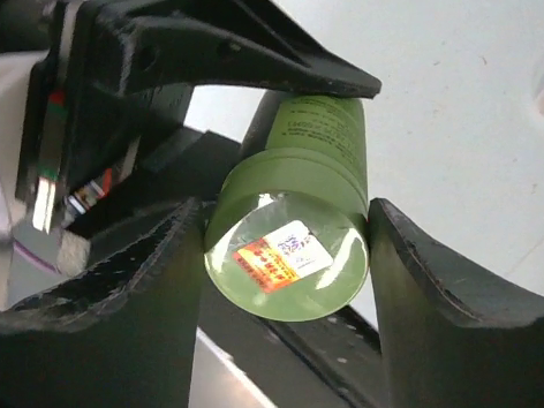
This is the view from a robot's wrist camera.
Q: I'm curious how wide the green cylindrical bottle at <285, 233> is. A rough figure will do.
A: 4 centimetres
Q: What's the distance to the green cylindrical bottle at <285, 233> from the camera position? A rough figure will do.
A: 13 centimetres
